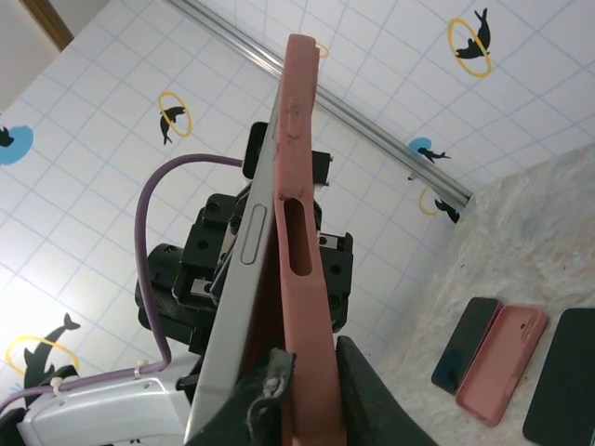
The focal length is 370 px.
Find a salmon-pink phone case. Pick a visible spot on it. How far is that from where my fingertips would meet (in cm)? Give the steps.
Where the fingertips would meet: at (308, 356), depth ≈ 9.5 cm
Salmon-pink phone case: at (486, 389), depth ≈ 43.6 cm
Ahead = object depth - fingertip depth = 43.6 - 9.5 = 34.1 cm
Right of the fingertips ≈ 22.3 cm
Down from the fingertips ≈ 16.7 cm
Distance = √(ahead² + right² + down²) = √(34.1² + 22.3² + 16.7²) = 44.0 cm
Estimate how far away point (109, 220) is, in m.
0.761
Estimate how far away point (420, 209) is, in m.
0.883
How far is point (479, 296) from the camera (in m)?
0.573
